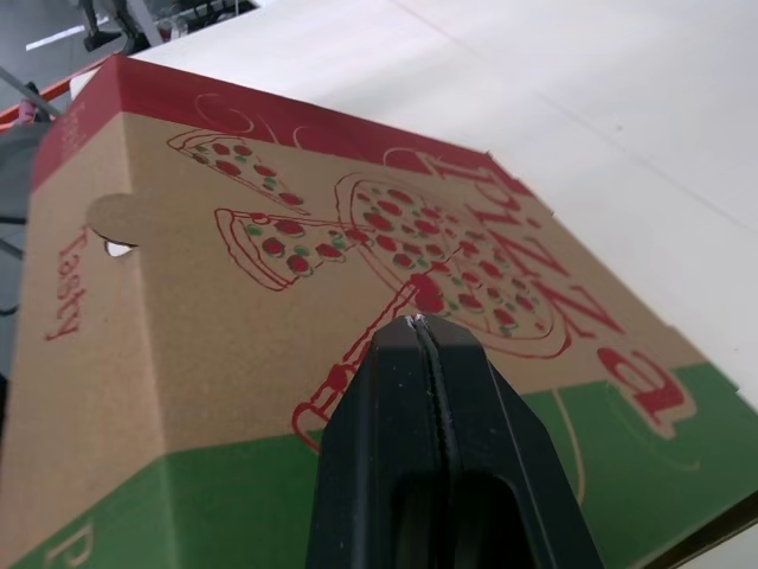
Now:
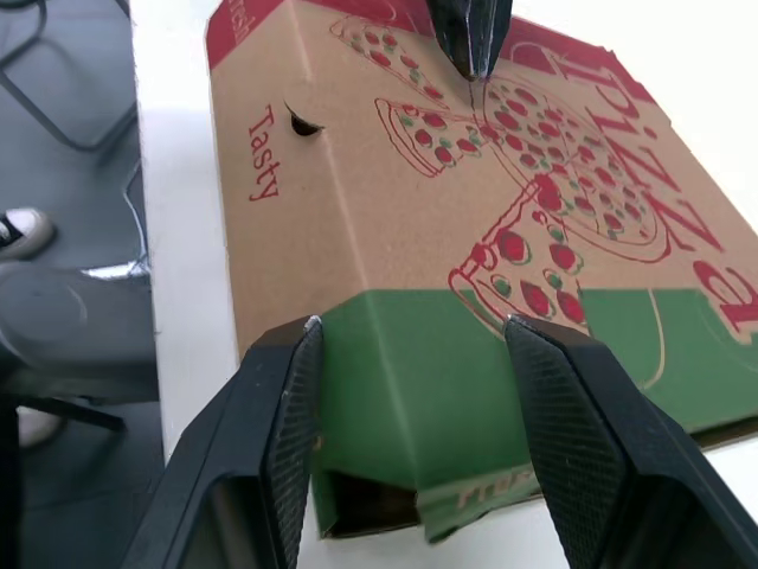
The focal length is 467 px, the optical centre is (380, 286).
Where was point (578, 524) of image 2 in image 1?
on the gripper
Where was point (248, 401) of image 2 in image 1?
on the gripper
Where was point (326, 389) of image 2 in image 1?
out of view
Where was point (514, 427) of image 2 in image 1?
out of view
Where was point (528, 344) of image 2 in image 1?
on the gripper
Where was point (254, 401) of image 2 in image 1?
on the gripper
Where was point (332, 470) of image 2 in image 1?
out of view
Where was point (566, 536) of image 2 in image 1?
on the gripper
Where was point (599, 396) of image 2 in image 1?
on the gripper
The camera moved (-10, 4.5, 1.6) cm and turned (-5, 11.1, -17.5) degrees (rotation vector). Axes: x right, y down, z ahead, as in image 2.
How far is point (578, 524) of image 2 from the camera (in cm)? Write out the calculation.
In image 1: it moves with the camera, so can't triangulate
Depth ≈ 7.2 cm
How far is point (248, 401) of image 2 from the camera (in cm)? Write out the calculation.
In image 1: it moves with the camera, so can't triangulate
Depth ≈ 6.9 cm
